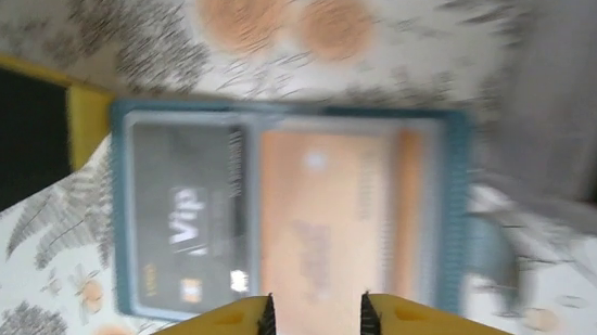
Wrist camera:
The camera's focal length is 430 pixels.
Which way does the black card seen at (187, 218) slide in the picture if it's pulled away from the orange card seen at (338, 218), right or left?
Left

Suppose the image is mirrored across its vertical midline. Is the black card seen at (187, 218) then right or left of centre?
Right

